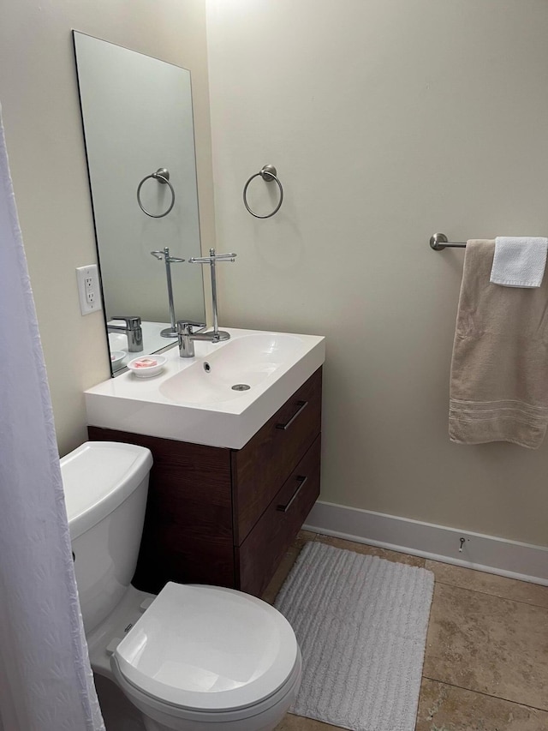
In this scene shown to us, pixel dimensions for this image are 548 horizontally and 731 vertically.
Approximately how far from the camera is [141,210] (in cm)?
172

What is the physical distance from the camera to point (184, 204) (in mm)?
1930

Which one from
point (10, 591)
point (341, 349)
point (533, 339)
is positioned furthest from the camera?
point (341, 349)

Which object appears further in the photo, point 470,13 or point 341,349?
point 341,349

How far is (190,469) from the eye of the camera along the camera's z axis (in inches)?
56.8

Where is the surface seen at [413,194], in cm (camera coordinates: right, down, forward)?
(47, -57, 185)

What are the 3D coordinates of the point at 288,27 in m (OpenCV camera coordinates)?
(0.05, -1.12, 1.84)

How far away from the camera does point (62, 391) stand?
1.43 meters

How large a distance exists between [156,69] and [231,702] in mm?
1712

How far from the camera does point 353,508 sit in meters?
2.27

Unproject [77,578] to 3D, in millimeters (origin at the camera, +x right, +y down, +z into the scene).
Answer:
(-412, 445, 1158)

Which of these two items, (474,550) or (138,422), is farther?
(474,550)

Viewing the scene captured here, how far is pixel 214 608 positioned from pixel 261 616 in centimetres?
12

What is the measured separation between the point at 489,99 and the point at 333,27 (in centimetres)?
56

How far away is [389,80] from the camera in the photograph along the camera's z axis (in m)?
1.78

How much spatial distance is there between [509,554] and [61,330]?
176cm

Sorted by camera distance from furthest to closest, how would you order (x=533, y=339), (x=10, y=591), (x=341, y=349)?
(x=341, y=349)
(x=533, y=339)
(x=10, y=591)

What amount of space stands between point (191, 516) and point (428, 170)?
1314 mm

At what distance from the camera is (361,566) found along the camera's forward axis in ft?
7.00

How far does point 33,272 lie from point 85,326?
23 centimetres

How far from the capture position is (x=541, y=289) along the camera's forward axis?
1.72 metres

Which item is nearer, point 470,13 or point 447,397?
point 470,13

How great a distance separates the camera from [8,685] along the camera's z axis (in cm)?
76
